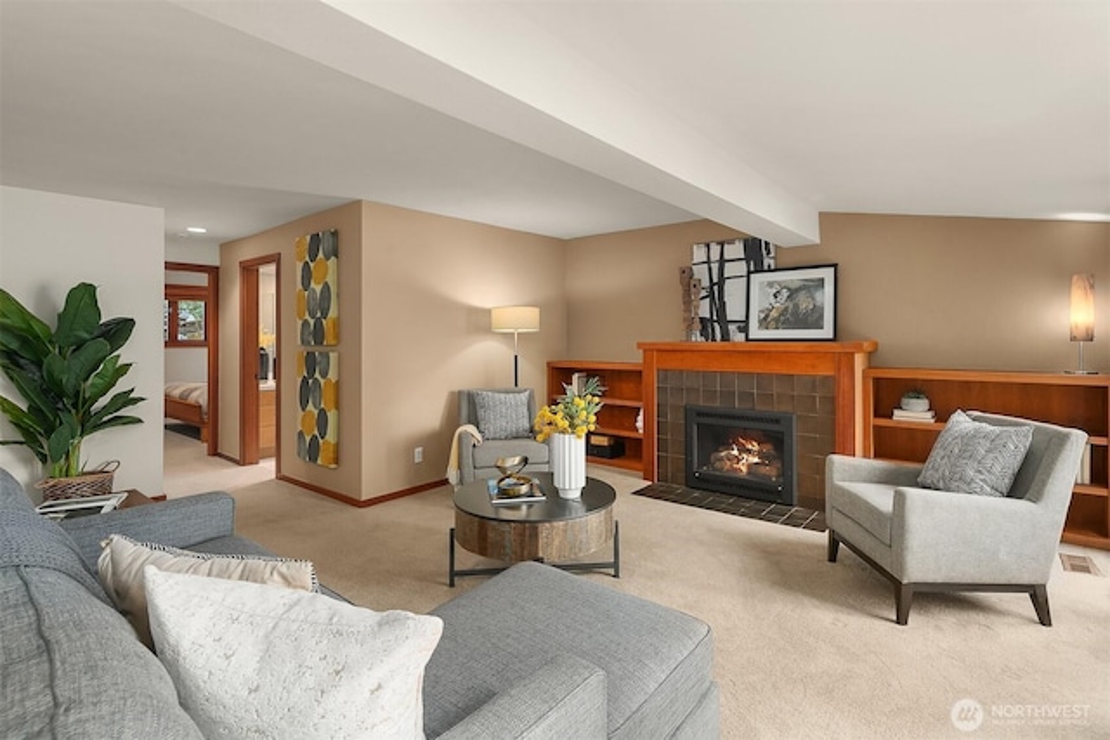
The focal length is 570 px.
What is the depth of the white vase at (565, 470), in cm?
296.1
